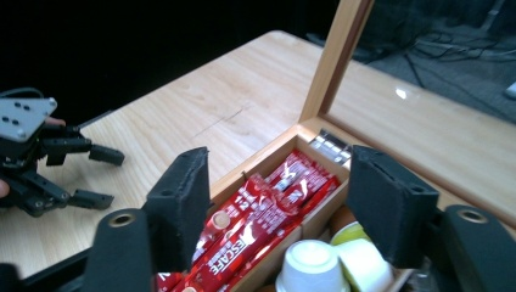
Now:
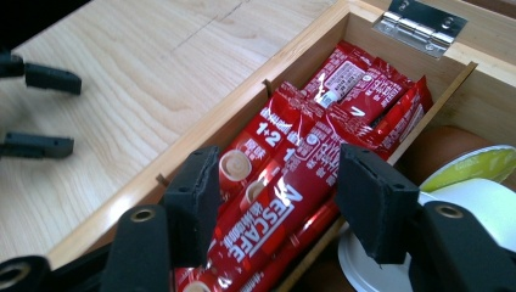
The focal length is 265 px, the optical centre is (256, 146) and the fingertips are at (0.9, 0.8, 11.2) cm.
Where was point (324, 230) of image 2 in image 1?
[266, 261]
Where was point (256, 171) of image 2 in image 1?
[232, 224]
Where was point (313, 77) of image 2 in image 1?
[275, 170]
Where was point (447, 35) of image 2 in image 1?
[346, 154]
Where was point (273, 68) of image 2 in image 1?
[249, 164]
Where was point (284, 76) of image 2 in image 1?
[255, 169]
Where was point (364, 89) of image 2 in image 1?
[304, 179]
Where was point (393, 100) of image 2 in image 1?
[319, 187]
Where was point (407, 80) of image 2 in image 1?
[329, 176]
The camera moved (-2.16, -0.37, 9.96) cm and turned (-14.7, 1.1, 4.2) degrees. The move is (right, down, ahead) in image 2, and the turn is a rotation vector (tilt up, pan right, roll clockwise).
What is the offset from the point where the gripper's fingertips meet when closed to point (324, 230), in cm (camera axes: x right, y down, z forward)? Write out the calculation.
In image 1: (266, 261)
Lens distortion: small
Corrected for the turn = (266, 261) rotated by (14.7, -1.1, -4.2) degrees = (266, 186)
Parallax in x = 266 - 324 = -58 px
Pixels from centre = 266 - 256 = 10 px
Depth = (focal length * move right - pixels from centre * move ahead) / parallax = (265 * (-2.16) - 10 * 9.96) / (-58) = (-572.4 - 99.6) / (-58) = -672 / (-58) = 11.6 cm
Right of the camera = (x - centre x) * depth / focal length = (324 - 256) * 11.6 / 265 = 3.0 cm
Down from the camera = (y - centre y) * depth / focal length = (230 - 146) * 11.6 / 265 = 3.7 cm
Offset = (right, down, depth) - fingertips = (3.0, 3.7, 11.6) - (0.9, 0.8, 11.2) = (2.1, 2.9, 0.4) cm
Is that point where the fingertips would close? no
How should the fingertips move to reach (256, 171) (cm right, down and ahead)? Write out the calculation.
In image 1: (232, 224)
Lens distortion: small
Corrected for the turn = (232, 224) rotated by (14.7, -1.1, -4.2) degrees = (231, 156)
Parallax in x = 231 - 256 = -25 px
Pixels from centre = 231 - 256 = -25 px
Depth = (focal length * move right - pixels from centre * move ahead) / parallax = (265 * (-2.16) - (-25) * 9.96) / (-25) = (-572.4 - (-249)) / (-25) = -323.4 / (-25) = 12.9 cm
Right of the camera = (x - centre x) * depth / focal length = (256 - 256) * 12.9 / 265 = 0.0 cm
Down from the camera = (y - centre y) * depth / focal length = (171 - 146) * 12.9 / 265 = 1.2 cm
Offset = (right, down, depth) - fingertips = (0.0, 1.2, 12.9) - (0.9, 0.8, 11.2) = (-0.9, 0.4, 1.7) cm
Is that point where the fingertips would close? maybe
